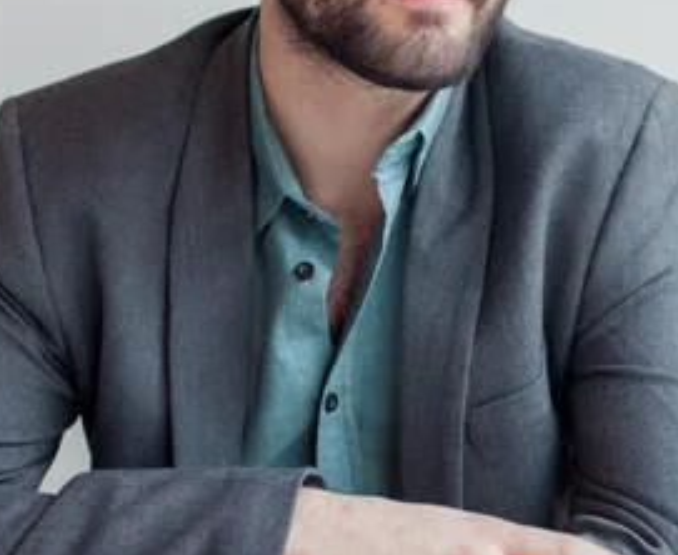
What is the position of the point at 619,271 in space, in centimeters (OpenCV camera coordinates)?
(24, -1, 134)

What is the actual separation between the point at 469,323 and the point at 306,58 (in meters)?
0.32

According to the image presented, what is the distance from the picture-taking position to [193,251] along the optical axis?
1.40 m

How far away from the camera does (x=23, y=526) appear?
1.19 m

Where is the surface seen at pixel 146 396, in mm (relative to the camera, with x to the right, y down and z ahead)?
(-167, 103, 1383)

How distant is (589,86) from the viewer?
1.44 m

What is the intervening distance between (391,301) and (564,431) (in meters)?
0.19

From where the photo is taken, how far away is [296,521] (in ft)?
3.78

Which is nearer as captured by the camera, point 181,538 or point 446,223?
point 181,538

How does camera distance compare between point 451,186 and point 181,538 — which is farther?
point 451,186

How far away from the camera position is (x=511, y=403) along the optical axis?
1.33 metres

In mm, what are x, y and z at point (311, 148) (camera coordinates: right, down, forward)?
(-27, -125, 1531)

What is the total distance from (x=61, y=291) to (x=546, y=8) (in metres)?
0.91

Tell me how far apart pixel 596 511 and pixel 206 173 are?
464mm

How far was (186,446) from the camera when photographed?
136 cm

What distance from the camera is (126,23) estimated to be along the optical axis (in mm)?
2092

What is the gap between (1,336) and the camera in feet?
4.57

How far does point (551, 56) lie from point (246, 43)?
0.30 metres

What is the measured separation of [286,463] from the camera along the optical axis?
1448 mm

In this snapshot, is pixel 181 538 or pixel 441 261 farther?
pixel 441 261

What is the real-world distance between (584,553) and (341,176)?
0.51 meters
